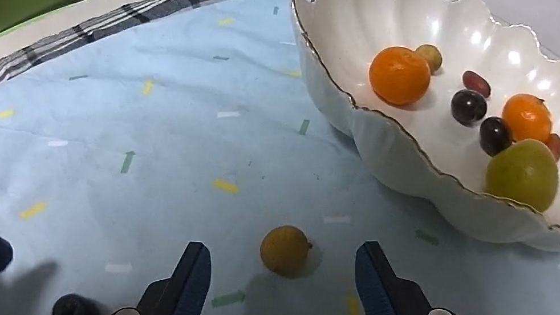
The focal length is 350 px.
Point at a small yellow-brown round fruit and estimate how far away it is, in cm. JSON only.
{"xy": [285, 251], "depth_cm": 14.9}
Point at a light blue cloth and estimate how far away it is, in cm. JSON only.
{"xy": [141, 161], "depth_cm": 18.9}
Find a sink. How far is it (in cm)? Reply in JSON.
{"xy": [16, 1], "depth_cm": 50.4}
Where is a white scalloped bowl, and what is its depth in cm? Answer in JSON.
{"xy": [398, 161], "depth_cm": 14.6}
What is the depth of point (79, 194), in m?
0.17
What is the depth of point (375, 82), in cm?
24.2
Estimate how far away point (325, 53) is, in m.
0.24
